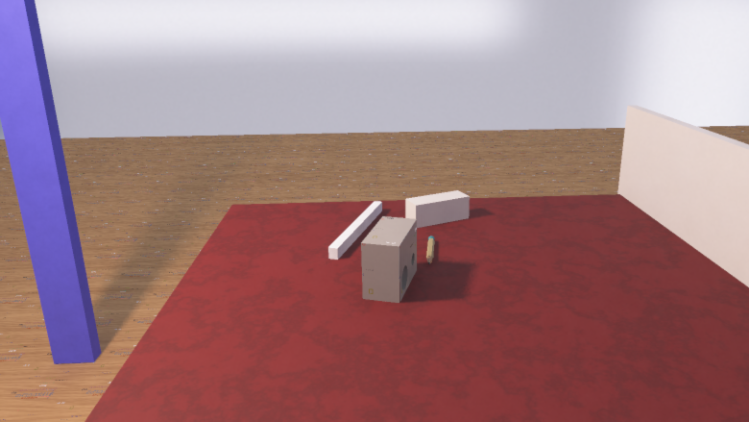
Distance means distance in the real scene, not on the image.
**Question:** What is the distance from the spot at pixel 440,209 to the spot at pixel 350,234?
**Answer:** 18.5 cm

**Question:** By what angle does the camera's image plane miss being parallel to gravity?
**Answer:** 19 degrees

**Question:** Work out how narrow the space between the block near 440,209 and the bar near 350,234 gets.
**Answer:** 6.0 cm

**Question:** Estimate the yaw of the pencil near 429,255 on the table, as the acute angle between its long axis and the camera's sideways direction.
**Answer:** 83 degrees

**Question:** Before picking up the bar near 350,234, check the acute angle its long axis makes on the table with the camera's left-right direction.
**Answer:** 72 degrees

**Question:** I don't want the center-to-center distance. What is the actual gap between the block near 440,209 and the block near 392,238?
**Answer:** 17.3 cm

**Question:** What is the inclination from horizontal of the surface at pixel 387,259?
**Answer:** 90 degrees

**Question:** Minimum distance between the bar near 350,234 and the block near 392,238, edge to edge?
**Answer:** 7.9 cm

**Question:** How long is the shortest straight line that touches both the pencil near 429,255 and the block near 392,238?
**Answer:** 2.0 cm

